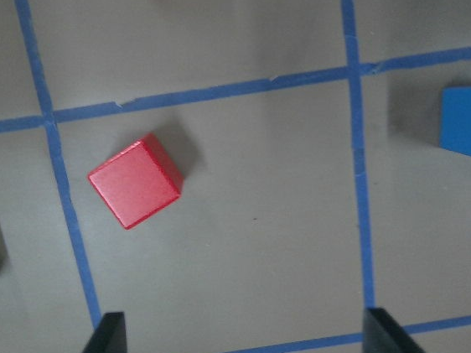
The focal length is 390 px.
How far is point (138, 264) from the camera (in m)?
0.336
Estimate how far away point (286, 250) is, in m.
0.337
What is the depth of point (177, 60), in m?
0.300
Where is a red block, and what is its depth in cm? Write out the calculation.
Pixel: (139, 181)
Edge pixels: (119, 153), (157, 210)
Apparent span = √((157 - 119)² + (210 - 153)²) = 69 px
Real span ≈ 4.8 cm
Distance from the camera = focal length · real span / apparent span = 390 · 4.8 / 69 = 27.1 cm
